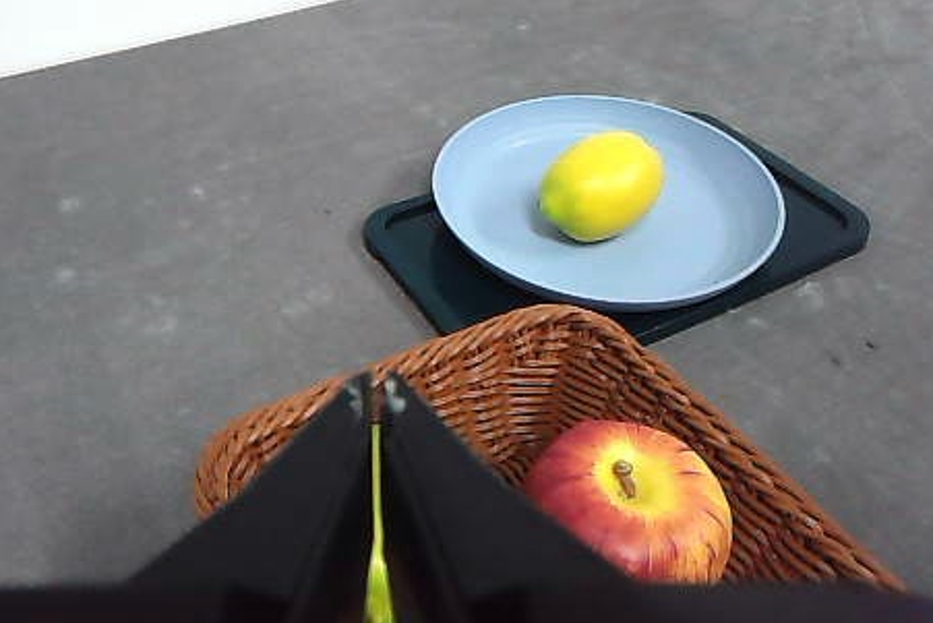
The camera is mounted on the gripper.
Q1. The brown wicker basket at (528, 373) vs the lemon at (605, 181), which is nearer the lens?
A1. brown wicker basket

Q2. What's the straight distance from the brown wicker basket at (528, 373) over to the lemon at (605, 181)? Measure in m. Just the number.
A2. 0.139

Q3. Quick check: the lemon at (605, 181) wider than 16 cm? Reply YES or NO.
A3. NO

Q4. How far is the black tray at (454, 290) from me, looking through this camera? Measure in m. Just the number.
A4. 0.523

